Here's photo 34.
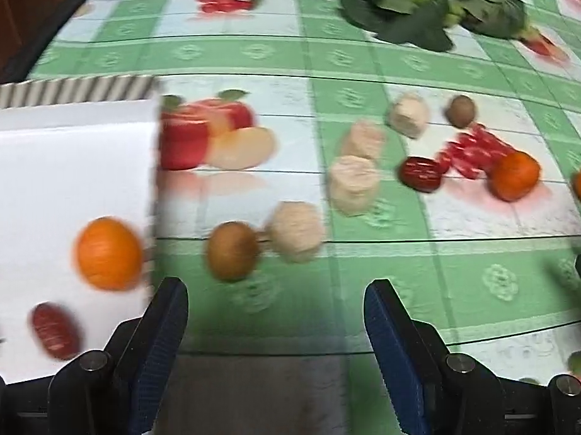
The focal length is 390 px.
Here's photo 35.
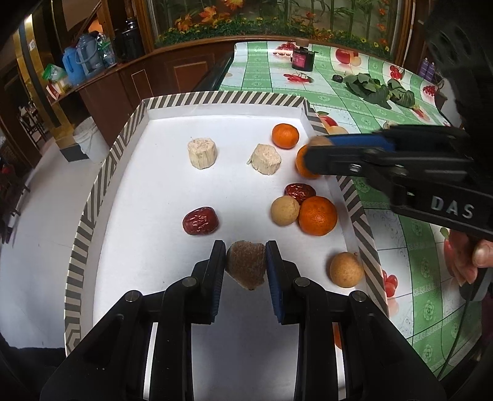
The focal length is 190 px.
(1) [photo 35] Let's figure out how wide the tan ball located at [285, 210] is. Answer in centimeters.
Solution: 2.3
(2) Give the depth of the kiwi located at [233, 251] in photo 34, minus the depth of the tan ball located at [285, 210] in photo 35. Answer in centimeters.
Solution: 2.6
